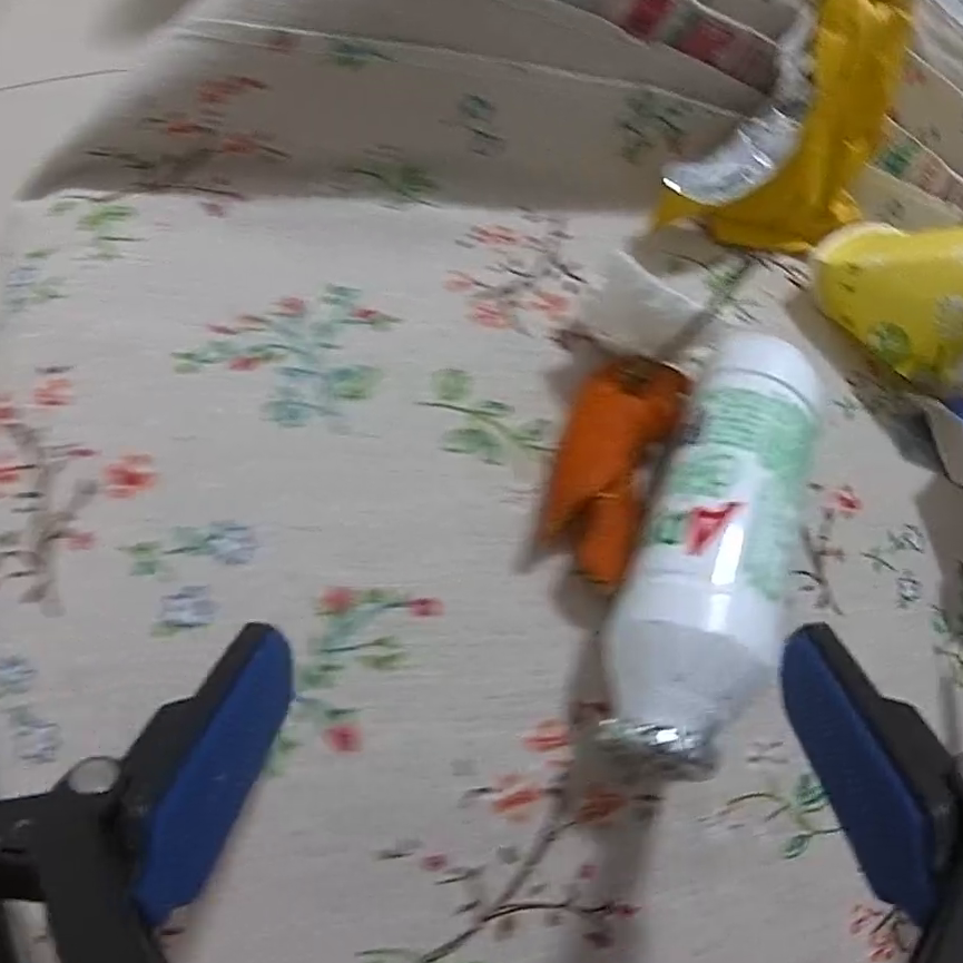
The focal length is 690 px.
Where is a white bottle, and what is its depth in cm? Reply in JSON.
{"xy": [719, 542], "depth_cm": 14.0}
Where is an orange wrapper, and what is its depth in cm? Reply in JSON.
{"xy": [609, 463], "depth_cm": 16.3}
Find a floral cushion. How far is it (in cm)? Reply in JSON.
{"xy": [296, 463], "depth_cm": 15.5}
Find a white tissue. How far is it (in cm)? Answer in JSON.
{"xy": [642, 295], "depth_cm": 16.9}
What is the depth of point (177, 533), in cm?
13.8
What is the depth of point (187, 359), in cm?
15.6
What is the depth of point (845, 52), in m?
0.193
